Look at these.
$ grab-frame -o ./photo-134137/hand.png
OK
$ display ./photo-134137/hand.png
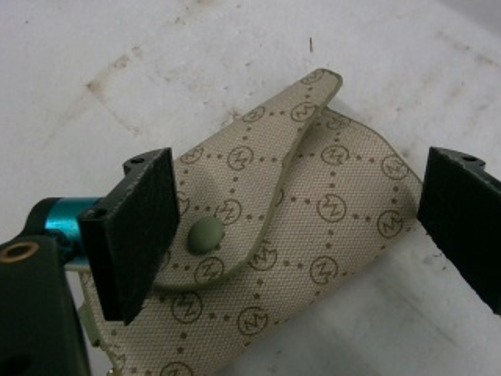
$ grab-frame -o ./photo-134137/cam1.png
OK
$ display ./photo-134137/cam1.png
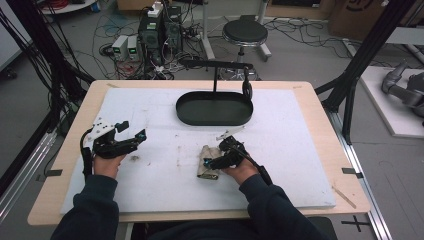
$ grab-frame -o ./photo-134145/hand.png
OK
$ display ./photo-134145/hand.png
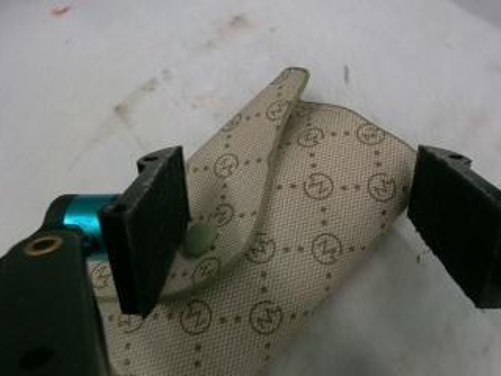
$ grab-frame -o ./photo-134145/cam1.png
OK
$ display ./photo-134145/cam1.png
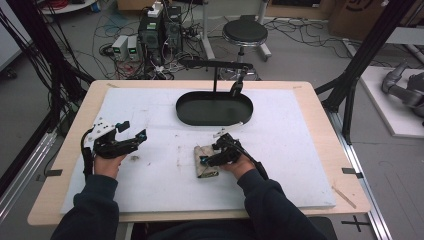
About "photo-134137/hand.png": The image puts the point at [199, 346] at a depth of 9.0 cm.
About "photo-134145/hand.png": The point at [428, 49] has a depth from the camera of 13.0 cm.
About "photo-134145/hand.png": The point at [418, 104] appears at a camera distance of 12.2 cm.
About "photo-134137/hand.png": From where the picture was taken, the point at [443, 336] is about 9.8 cm away.
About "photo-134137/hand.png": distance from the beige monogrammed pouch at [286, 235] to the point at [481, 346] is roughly 6.7 cm
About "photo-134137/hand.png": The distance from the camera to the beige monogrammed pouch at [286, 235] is 9.5 cm.
